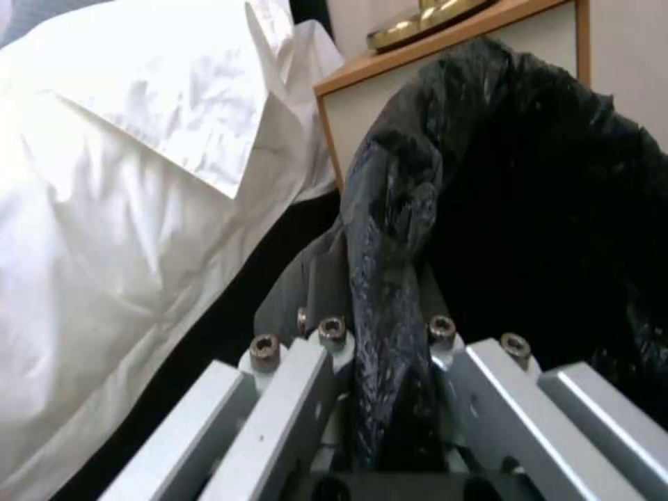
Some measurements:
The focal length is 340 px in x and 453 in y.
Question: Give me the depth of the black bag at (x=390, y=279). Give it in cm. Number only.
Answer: 10.6

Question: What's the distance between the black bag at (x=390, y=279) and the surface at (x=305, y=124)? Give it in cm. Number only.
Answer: 57.8

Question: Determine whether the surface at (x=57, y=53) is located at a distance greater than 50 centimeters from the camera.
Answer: no

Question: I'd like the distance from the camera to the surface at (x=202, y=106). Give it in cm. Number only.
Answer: 34.1

